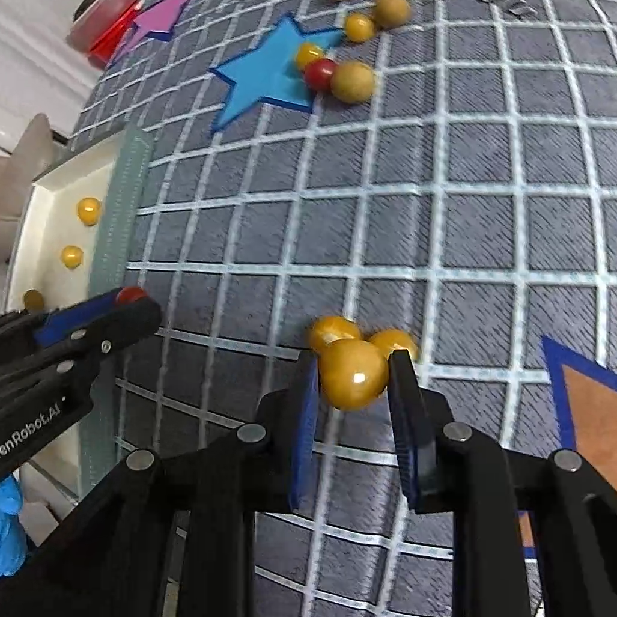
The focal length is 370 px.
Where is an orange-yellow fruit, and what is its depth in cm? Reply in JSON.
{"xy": [335, 327], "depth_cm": 15.5}
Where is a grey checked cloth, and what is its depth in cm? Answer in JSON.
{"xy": [562, 175], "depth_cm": 15.5}
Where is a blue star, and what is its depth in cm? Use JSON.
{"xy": [265, 74], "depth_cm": 24.5}
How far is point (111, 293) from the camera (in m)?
0.169
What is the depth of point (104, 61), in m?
1.219
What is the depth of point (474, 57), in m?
0.188
